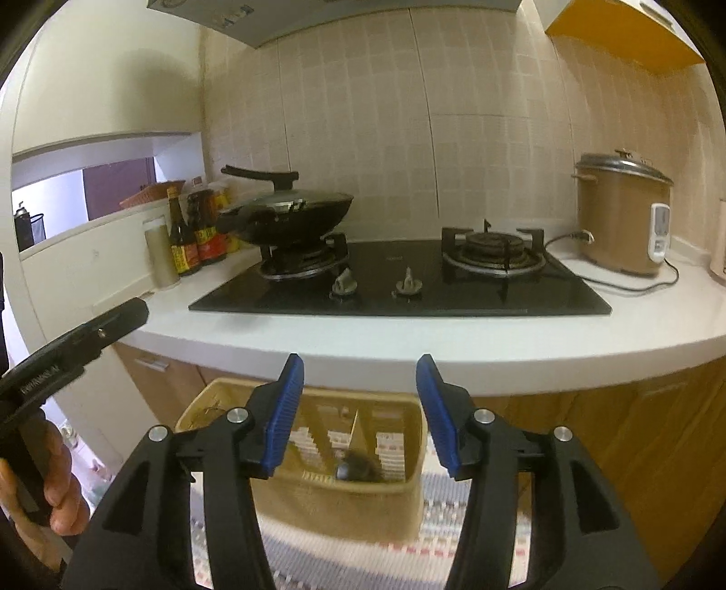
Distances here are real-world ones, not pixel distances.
Measured point to point, point (x=306, y=415) and point (x=321, y=341) are 12.7 cm apart.
Point (x=537, y=287) sits 38.2 cm from the camera.
The scene depth at point (x=498, y=381) is 26.5 cm.
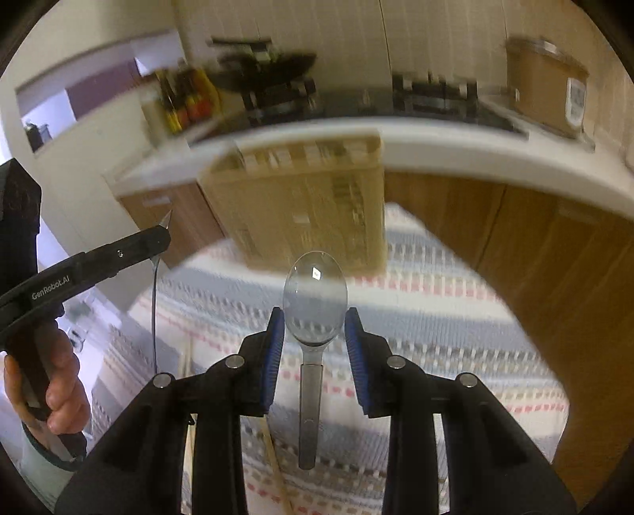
Measured point to point, point (x=284, y=242) and point (x=279, y=155) are 9.9 cm apart.
Point (x=150, y=297) sits 33.4 cm from the camera.
The scene depth at point (x=279, y=155) is 25.7 cm.
